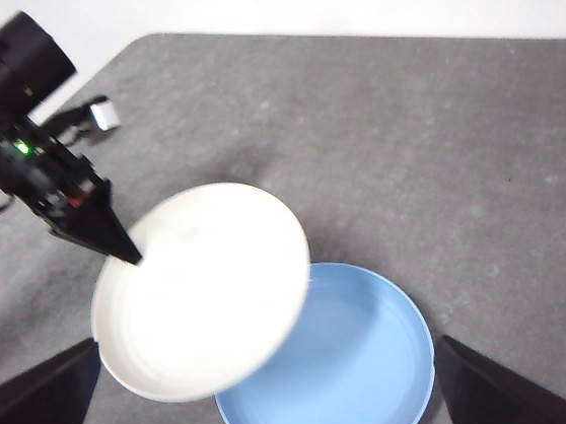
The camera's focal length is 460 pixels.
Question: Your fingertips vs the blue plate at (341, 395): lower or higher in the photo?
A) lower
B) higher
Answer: B)

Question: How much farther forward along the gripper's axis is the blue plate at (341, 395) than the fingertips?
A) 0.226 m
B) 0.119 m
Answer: A)

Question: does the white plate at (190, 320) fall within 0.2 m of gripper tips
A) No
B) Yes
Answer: A)

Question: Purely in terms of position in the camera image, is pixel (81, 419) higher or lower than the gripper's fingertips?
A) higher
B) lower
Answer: B)

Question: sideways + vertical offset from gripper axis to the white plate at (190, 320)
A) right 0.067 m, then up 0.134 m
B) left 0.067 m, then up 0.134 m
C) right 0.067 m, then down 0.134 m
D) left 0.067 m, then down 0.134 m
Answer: D)

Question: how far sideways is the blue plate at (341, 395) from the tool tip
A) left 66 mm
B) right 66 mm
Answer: B)

